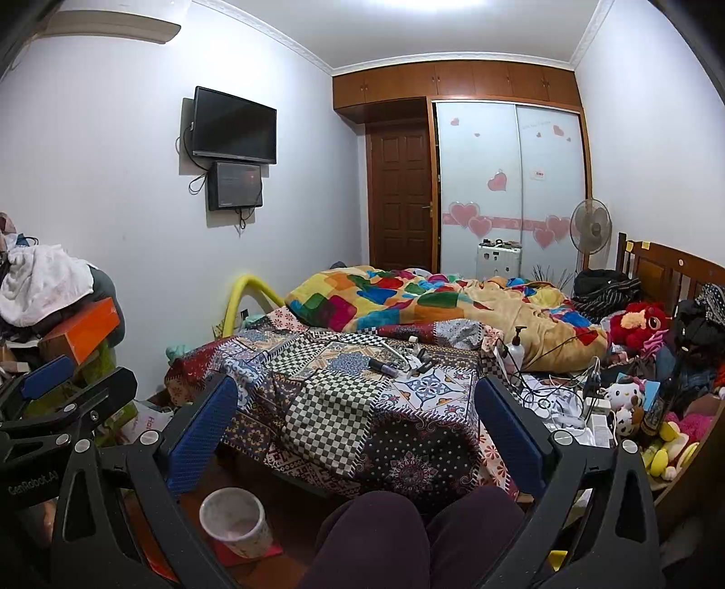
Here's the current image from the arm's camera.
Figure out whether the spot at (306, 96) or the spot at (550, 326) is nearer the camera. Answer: spot at (550, 326)
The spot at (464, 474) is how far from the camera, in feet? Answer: 1.5
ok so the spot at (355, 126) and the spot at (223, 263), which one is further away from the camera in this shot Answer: spot at (355, 126)
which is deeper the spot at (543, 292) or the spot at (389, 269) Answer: spot at (389, 269)
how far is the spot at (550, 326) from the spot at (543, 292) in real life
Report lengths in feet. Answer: 1.9
